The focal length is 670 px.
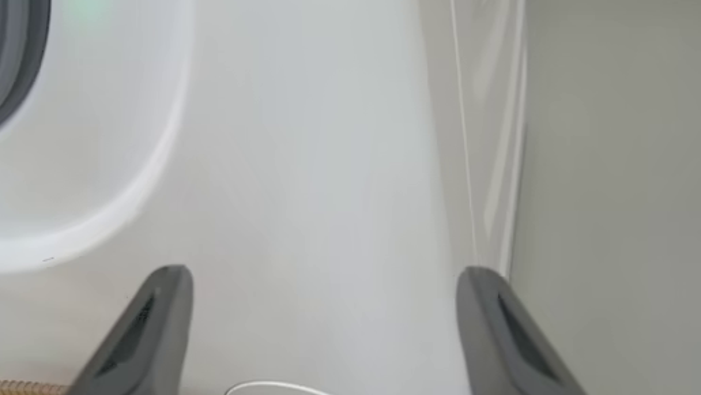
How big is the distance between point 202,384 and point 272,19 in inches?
10.38

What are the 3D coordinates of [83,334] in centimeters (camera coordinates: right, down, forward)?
(-16.1, 8.3, 39.1)

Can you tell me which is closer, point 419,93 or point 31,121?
point 419,93

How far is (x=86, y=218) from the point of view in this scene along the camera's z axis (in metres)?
0.328

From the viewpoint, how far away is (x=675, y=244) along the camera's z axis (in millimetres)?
548

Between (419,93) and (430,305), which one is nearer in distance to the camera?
(419,93)

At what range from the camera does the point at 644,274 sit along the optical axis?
53.3 centimetres

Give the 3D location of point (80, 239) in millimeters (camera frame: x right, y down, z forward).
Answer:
(-138, 21, 330)

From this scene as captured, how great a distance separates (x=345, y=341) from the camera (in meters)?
0.327

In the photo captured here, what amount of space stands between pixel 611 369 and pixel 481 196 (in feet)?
0.794

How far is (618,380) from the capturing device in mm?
476

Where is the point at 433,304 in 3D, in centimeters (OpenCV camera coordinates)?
(3.5, 4.6, 28.9)

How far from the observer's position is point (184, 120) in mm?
247

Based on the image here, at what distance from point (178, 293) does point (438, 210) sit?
0.542 ft

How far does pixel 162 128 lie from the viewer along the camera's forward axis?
0.855ft

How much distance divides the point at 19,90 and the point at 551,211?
450 mm

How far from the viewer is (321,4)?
19.9 centimetres

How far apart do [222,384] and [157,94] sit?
20.3 cm

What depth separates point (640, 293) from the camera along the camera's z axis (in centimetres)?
52.2

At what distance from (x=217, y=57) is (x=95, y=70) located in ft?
0.241
